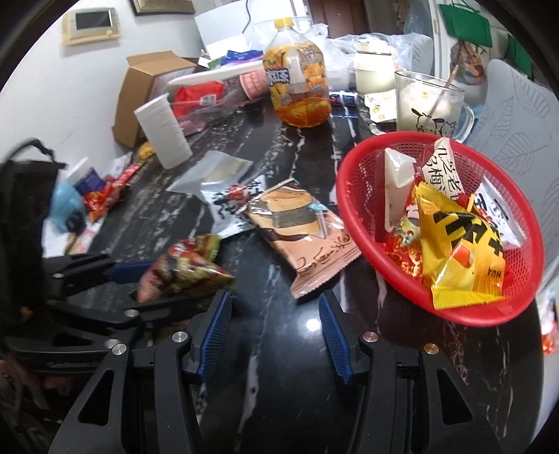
Along the viewing direction, how far away is the brown snack packet seen at (303, 230)? No need to be exact. 16 cm
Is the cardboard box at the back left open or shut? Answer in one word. Open
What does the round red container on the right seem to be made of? Plastic
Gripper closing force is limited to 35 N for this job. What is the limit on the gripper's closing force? 35 N
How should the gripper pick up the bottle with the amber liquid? Grip it firmly around its body and keep it upright while lifting.
